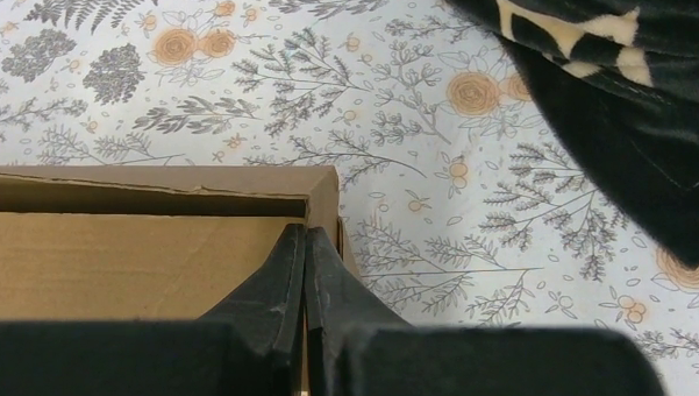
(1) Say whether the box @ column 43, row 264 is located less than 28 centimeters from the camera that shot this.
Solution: Yep
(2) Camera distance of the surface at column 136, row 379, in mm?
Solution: 31
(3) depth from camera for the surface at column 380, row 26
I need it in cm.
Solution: 42.6
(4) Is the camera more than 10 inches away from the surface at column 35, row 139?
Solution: Yep
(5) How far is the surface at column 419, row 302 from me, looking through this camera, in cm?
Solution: 35.1
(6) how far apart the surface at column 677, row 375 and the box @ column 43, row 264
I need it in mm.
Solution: 357
